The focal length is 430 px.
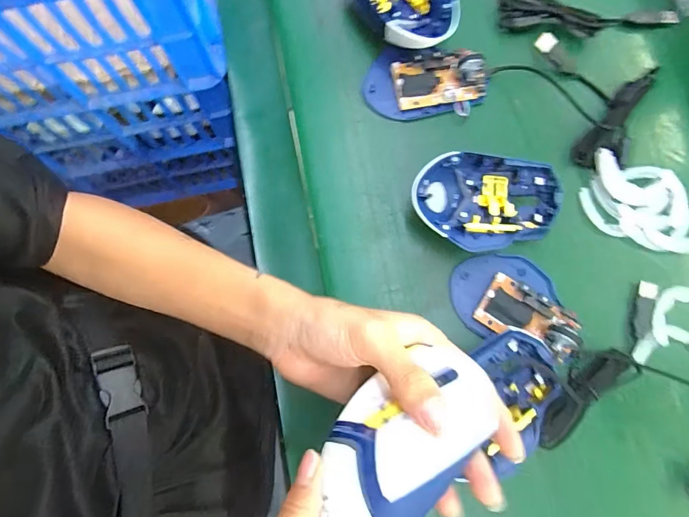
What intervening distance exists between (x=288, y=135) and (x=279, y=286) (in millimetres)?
167

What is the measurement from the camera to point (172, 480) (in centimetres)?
34.0

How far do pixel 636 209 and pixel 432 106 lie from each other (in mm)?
194

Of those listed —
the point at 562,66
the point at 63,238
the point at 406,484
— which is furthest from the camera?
the point at 562,66

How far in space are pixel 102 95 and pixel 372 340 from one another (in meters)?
0.358

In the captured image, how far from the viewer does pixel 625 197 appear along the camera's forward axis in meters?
0.361

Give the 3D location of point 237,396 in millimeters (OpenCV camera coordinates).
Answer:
(-98, 126, 391)

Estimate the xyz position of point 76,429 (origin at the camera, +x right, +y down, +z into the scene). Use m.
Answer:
(-0.187, 0.119, 0.298)

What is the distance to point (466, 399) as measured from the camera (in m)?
0.214

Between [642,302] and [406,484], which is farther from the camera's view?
[642,302]

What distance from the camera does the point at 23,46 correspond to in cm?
32.6

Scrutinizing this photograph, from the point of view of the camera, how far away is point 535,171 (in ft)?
1.119

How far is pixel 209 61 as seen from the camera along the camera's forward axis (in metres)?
0.384

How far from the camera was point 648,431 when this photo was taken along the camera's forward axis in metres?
0.333

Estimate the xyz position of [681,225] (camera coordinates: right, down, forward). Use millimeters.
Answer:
(284, -27, 356)

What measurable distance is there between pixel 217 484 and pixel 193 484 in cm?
2.0

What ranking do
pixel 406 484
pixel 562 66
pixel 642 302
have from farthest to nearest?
1. pixel 562 66
2. pixel 642 302
3. pixel 406 484

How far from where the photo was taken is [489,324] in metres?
0.341

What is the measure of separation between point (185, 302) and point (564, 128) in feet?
1.137

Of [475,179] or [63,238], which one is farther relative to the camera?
[475,179]

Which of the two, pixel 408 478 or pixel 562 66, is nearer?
pixel 408 478

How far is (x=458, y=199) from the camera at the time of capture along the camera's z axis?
0.362 metres

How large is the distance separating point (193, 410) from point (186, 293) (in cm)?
11.7
